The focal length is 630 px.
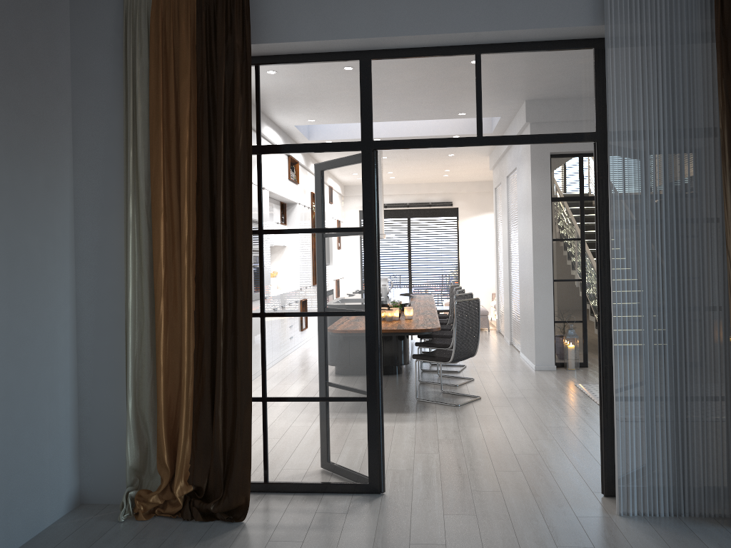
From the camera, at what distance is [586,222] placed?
12.1 metres

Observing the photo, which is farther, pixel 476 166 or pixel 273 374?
pixel 476 166

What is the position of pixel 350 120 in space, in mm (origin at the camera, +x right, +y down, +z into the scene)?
(-94, -835, 3871)

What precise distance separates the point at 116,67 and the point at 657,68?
3.10 metres

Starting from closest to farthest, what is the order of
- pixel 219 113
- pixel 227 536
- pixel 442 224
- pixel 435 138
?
1. pixel 227 536
2. pixel 219 113
3. pixel 435 138
4. pixel 442 224

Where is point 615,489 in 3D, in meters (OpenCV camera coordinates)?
(1.47, 1.36, 3.71)

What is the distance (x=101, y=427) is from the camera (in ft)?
12.4

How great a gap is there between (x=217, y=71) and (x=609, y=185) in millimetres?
2290

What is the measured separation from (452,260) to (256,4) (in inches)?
518

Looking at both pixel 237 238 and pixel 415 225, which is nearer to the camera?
pixel 237 238

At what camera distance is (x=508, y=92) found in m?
3.78

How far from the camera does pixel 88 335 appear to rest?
149 inches

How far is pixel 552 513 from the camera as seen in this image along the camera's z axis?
138 inches

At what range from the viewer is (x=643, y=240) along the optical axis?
3.45 meters

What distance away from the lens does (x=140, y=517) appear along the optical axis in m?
3.52

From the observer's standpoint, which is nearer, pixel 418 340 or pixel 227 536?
pixel 227 536

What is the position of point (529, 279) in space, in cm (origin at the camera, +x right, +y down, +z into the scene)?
(212, 28, 817)

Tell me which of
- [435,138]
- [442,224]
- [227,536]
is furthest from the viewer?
[442,224]

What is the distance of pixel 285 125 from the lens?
3908mm

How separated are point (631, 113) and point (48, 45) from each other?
3279 mm

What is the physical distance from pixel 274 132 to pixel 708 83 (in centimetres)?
248

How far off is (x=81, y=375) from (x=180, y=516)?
3.38ft

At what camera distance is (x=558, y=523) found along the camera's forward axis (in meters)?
3.37
